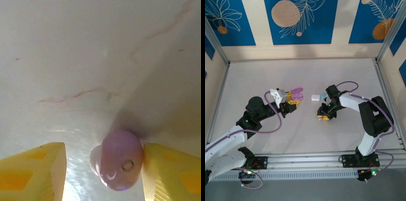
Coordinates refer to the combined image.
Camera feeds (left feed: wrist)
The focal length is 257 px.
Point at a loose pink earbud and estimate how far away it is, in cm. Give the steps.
Pixel: (119, 159)
Edge pixels: (102, 180), (139, 139)
Size in pixels = √((139 − 102)² + (180 − 139)²) = 55 px
Actual size ≈ 1.9 cm
Depth = focal length × actual size ÷ size in pixels = 257 × 1.9 ÷ 55 = 8.9 cm
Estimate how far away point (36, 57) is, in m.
0.10
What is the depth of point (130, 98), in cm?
8.5
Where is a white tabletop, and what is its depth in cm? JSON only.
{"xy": [89, 5], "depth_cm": 7.3}
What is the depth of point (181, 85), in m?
0.07
